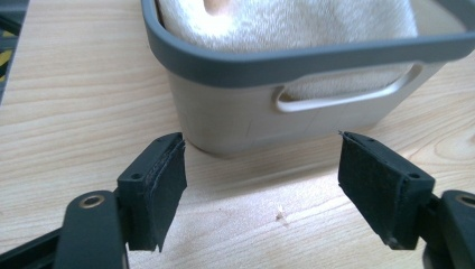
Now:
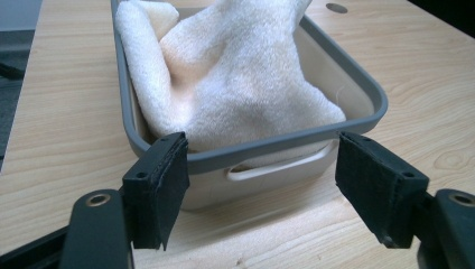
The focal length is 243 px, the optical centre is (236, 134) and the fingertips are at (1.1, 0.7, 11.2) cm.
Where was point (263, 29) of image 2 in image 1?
out of view
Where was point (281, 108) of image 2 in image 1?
[360, 4]
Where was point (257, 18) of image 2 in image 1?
out of view
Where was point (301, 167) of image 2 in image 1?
[361, 107]
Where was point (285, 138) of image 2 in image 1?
[361, 47]
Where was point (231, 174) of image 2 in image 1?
[279, 102]
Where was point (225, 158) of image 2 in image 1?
[279, 68]
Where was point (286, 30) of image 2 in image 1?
out of view
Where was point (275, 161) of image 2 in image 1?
[333, 93]
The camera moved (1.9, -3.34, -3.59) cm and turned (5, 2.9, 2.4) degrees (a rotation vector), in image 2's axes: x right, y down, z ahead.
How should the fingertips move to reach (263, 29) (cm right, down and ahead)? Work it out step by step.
Match in image 1: out of view, so can't triangulate
Depth ≈ 14.5 cm
Right of the camera = (x - centre x) * depth / focal length = (263 - 236) * 14.5 / 243 = 1.6 cm
Down from the camera = (y - centre y) * depth / focal length = (29 - 134) * 14.5 / 243 = -6.3 cm
Offset = (right, down, depth) - fingertips = (1.6, -6.3, 14.5) - (1.1, 0.7, 11.2) = (0.5, -7.0, 3.3) cm
Between the fingers? no
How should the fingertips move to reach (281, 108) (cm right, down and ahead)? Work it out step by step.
Match in image 1: (360, 4)
Lens distortion: small
With the camera's turn undone = (360, 4) rotated by (-5, -2.9, -2.4) degrees = (335, 28)
Shift in y = 28 - 108 = -80 px
Pixels from centre = 28 - 134 = -106 px
Depth = (focal length * move down - pixels from centre * move ahead) / shift = (243 * (-3.34) - (-106) * (-3.59)) / (-80) = (-811.62 - 380.54) / (-80) = -1192.16 / (-80) = 14.9 cm
Right of the camera = (x - centre x) * depth / focal length = (281 - 236) * 14.9 / 243 = 2.8 cm
Down from the camera = (y - centre y) * depth / focal length = (108 - 134) * 14.9 / 243 = -1.6 cm
Offset = (right, down, depth) - fingertips = (2.8, -1.6, 14.9) - (1.1, 0.7, 11.2) = (1.7, -2.3, 3.7) cm
Between the fingers? no
